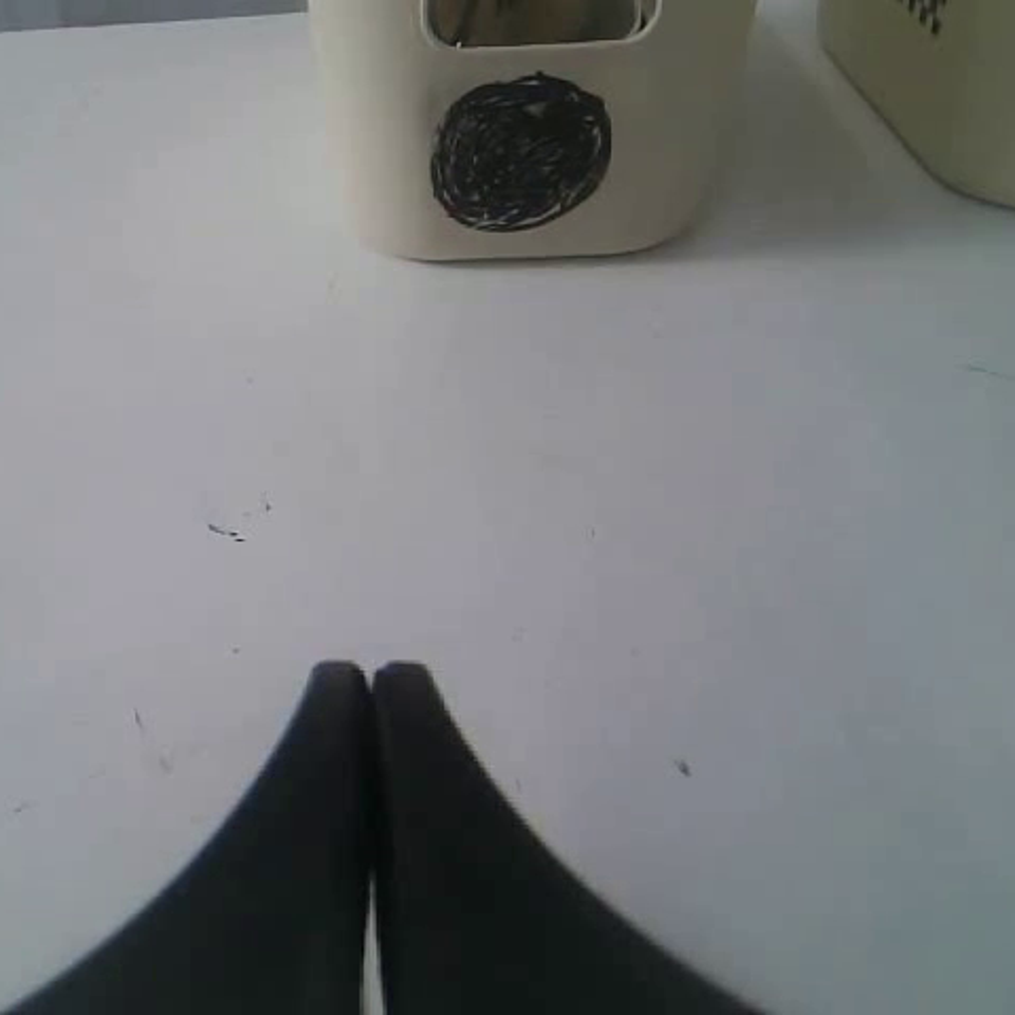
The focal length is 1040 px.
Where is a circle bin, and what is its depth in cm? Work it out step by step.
Position in the image: (529, 151)
Opposite edges: (330, 130), (726, 130)
Size in the image = 726 - 330 = 396 px
Real size ≈ 15.2 cm
Depth = focal length × real size / size in the image = 1040 × 15.2 / 396 = 39.9 cm
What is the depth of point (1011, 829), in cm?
23.6
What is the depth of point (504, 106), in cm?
37.2
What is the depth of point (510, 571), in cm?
30.1
